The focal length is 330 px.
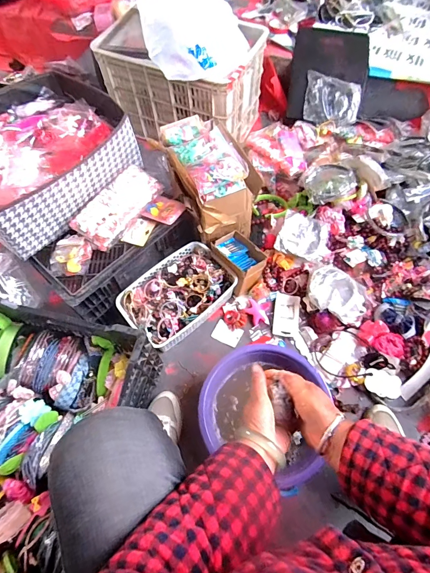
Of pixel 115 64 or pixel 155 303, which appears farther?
pixel 115 64

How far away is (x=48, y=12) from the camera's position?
1398 millimetres

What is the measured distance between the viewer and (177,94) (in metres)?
1.072

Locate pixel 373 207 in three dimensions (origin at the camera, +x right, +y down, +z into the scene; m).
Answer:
(0.507, -0.252, 1.033)

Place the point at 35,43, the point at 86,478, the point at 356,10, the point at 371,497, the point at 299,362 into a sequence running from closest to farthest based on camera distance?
the point at 86,478
the point at 371,497
the point at 299,362
the point at 356,10
the point at 35,43

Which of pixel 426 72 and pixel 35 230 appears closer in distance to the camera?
pixel 35 230

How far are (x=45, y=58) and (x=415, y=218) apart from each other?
175.2cm

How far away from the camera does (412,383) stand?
85.9cm

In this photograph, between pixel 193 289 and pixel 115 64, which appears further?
pixel 115 64

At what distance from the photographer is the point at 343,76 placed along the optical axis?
3.915 ft

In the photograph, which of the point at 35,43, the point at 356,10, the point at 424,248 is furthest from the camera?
the point at 35,43

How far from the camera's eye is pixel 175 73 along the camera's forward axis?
93.9 cm

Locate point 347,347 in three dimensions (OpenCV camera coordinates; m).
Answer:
(0.354, 0.163, 0.858)

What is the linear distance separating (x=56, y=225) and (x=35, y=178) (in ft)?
0.391

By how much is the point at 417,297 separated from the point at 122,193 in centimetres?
85.1

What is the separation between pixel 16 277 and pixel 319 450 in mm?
922

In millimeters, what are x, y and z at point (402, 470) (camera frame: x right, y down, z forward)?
(203, 199, 346)

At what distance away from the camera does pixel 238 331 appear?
906 millimetres

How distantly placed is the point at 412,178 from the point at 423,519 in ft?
3.360

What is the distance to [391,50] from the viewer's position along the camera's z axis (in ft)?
4.191

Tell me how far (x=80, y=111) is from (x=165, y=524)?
0.898 metres

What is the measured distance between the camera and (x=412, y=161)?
1043mm

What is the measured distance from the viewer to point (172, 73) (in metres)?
0.942
